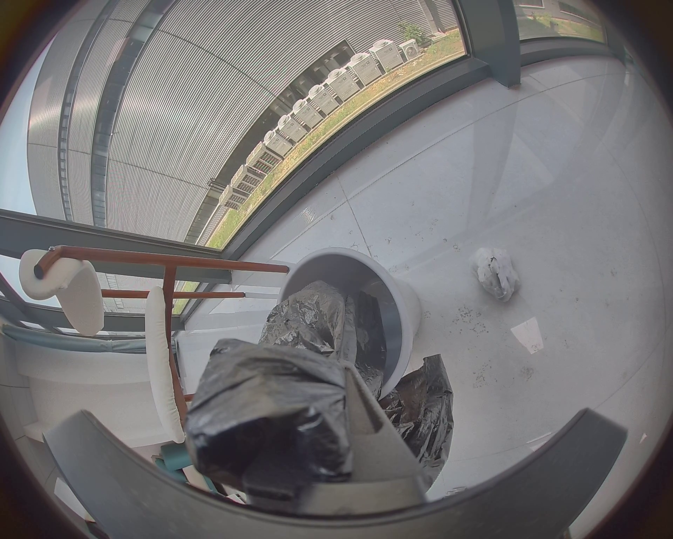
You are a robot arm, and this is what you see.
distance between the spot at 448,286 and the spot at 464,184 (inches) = 9.7
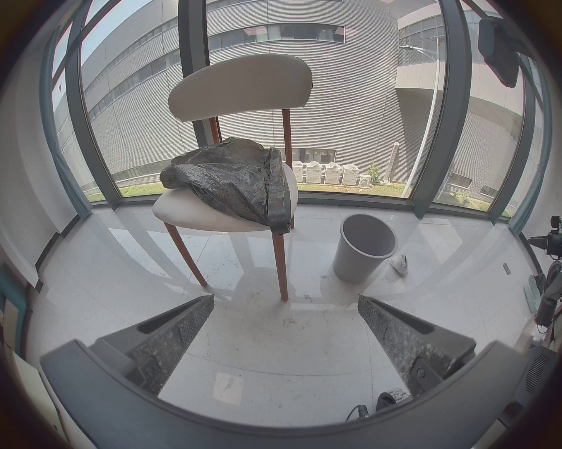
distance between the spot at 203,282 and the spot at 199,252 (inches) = 8.6
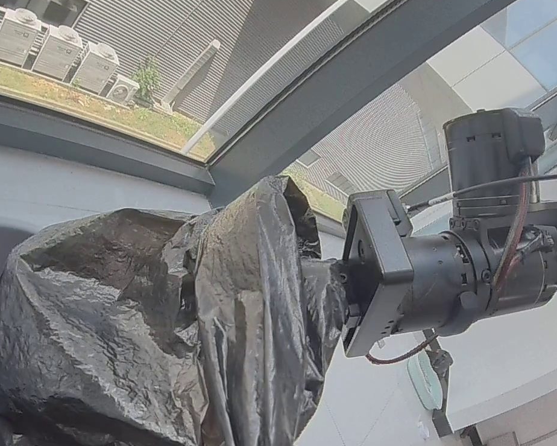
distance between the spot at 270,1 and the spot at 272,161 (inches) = 16.0
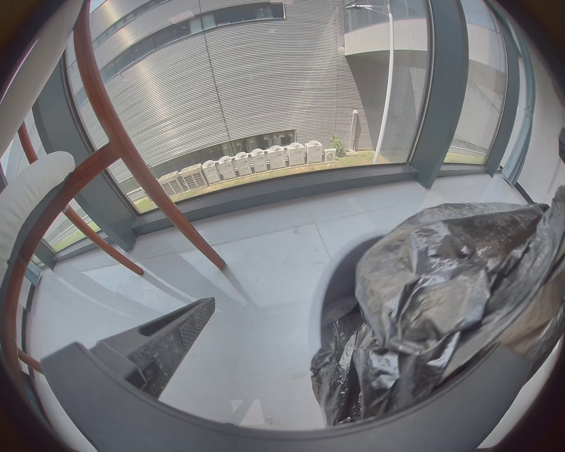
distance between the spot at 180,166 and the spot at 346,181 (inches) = 26.4
